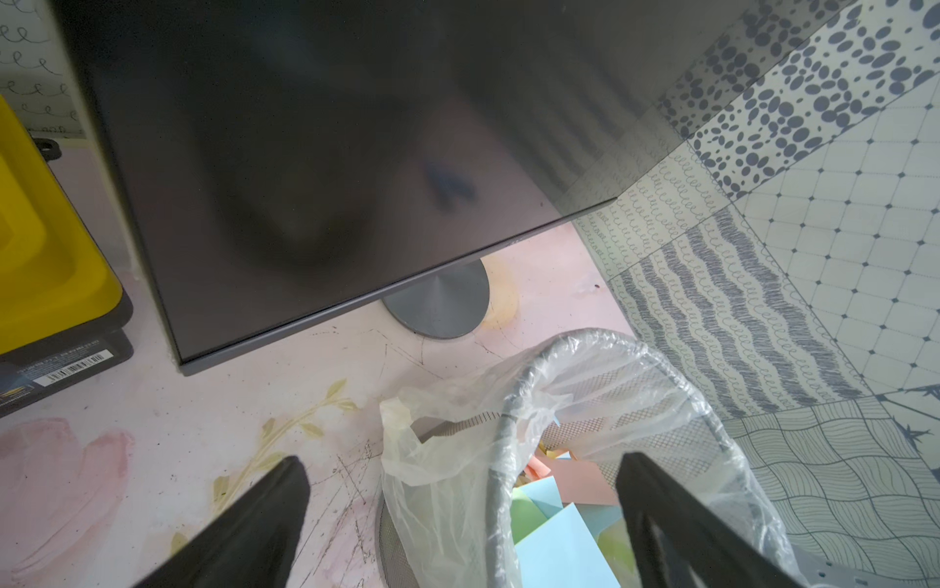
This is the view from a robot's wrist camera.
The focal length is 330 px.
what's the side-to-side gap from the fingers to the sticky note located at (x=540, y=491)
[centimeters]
right by 5.8
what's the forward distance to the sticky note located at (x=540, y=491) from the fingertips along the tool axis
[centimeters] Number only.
9.6
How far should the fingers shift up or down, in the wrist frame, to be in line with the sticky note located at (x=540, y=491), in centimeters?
down by 15.6
